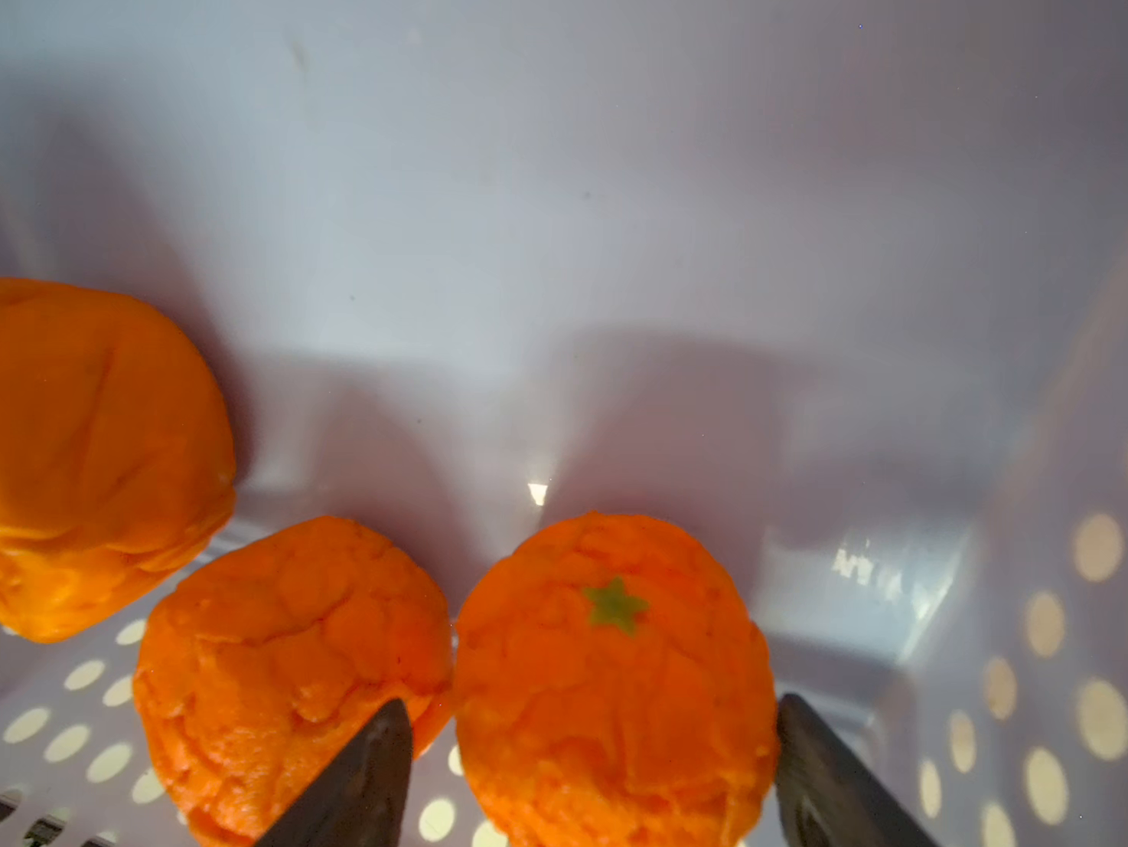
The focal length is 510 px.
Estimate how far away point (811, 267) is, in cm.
8.7
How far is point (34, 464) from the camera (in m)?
0.10
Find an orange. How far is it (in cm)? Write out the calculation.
Pixel: (614, 687)
Edges: (455, 707), (773, 686)
Span in the image = sqrt((773 - 455)**2 + (707 - 686)**2) = 319 px
Actual span ~ 5.2 cm
Distance from the camera = focal length * actual span / span in the image = 510 * 5.2 / 319 = 8.3 cm
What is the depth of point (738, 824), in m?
0.07
